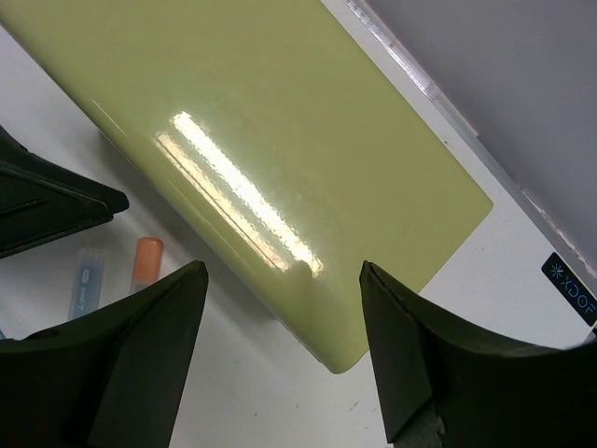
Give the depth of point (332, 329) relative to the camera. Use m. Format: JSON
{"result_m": 0.197}
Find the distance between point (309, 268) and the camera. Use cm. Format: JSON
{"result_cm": 19.7}
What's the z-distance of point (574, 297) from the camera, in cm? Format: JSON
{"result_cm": 48.2}
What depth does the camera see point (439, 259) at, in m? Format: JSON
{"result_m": 0.213}
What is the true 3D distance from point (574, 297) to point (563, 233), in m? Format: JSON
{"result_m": 0.085}
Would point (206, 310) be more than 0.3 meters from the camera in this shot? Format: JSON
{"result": true}
